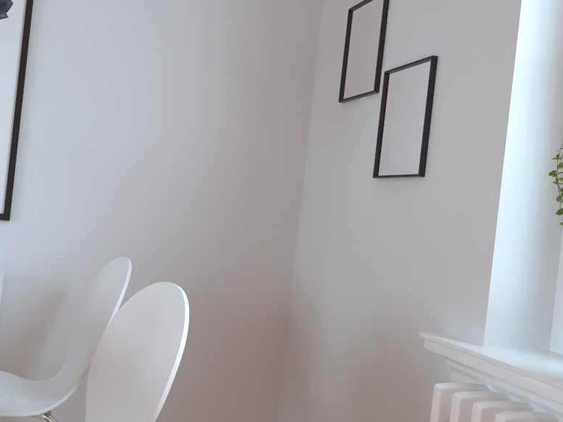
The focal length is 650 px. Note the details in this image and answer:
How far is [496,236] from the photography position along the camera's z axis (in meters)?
1.48

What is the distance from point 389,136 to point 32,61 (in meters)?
1.20

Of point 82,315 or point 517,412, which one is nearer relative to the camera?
point 517,412

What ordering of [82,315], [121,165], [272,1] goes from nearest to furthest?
[82,315] → [121,165] → [272,1]

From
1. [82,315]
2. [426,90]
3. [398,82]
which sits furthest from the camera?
[82,315]

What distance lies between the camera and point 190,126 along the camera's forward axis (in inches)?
91.7

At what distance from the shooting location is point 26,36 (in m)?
2.10

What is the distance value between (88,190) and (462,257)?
1276 millimetres

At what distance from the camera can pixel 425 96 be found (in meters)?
1.78

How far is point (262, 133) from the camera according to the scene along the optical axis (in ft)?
7.98

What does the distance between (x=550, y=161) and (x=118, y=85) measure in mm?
1412

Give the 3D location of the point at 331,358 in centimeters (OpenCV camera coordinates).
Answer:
(16, 48, 213)

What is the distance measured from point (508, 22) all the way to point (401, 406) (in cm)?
99

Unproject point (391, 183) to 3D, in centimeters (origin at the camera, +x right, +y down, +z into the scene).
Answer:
(32, -8, 191)

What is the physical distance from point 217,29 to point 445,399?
1.55m

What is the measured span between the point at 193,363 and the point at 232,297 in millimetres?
281

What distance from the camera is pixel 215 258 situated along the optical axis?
2379 mm

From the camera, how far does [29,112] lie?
2124 millimetres

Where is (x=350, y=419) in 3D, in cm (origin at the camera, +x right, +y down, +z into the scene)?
(21, 63, 198)

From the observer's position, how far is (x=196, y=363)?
2.37 meters

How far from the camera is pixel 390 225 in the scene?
189 centimetres

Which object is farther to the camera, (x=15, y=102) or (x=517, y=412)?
(x=15, y=102)

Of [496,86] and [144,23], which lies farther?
[144,23]
